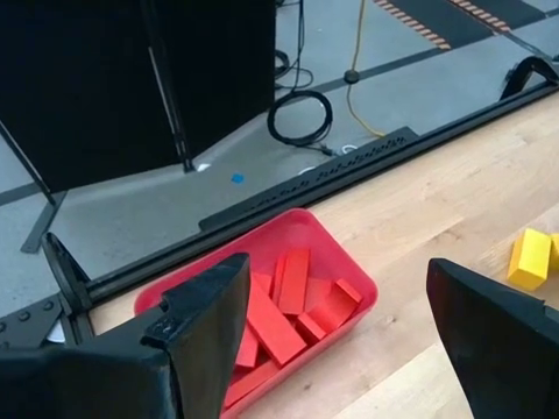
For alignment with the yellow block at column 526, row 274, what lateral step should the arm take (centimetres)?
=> 22.5 centimetres to the right.
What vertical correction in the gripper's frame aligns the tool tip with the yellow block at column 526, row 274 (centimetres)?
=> 14.4 centimetres down.
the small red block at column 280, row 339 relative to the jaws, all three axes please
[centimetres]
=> 3.5 centimetres to the left, 16.0 centimetres down and 17.5 centimetres forward.
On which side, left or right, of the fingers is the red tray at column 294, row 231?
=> Left.
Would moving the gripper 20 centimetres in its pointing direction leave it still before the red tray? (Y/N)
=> Y.
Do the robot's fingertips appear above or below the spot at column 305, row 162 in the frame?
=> Below.
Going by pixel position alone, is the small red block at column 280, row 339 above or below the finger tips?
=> Below.
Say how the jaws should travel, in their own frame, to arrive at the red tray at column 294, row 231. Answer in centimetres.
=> 2.6 centimetres to the left, 9.4 centimetres down and 26.2 centimetres forward.
